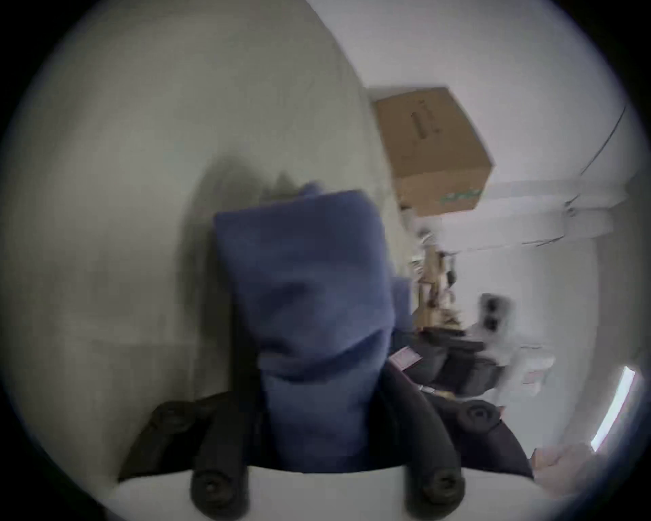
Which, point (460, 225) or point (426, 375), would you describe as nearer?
point (426, 375)

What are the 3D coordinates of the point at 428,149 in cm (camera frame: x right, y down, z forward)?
(46.7, -50.8, 70.2)

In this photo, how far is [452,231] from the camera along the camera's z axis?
8.385 ft

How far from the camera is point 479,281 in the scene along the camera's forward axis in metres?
2.536

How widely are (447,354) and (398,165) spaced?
2.802 feet

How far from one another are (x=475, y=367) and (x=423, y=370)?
0.043 m

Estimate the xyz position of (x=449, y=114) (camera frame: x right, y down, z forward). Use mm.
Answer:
(623, -744, 651)

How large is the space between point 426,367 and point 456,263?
3396 mm

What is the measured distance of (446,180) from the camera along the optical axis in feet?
2.406

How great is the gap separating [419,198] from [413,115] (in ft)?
1.502

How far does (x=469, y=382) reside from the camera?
0.340 feet

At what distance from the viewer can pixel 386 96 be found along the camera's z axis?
2.704 ft

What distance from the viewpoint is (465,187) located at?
765 millimetres

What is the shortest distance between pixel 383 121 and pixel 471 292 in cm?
299.2

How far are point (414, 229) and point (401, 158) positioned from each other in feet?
1.317

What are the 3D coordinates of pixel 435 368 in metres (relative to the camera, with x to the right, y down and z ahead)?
(0.084, 0.082, 0.118)

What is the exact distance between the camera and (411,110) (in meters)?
0.753

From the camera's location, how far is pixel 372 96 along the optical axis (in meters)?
0.824

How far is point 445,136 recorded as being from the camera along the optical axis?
663mm
